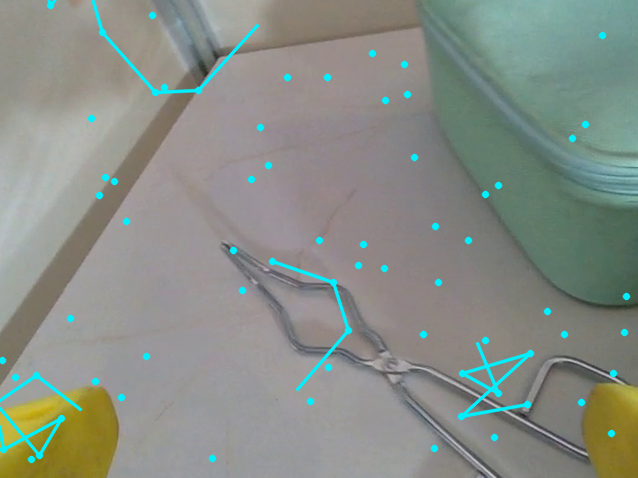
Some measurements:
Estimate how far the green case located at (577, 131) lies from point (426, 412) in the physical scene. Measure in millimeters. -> 139 millimetres.
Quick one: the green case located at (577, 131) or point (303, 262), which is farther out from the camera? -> Point (303, 262).
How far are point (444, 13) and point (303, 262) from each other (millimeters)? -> 171 millimetres.
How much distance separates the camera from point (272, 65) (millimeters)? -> 488 millimetres.
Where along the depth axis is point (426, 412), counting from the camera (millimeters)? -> 216 millimetres.
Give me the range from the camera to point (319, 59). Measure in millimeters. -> 467 millimetres.
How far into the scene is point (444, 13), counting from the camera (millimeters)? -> 264 millimetres.
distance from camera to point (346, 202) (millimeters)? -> 322 millimetres.
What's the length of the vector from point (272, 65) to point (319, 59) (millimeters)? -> 53 millimetres.
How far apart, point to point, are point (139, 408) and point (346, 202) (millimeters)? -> 179 millimetres.
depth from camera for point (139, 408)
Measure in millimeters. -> 265 millimetres.
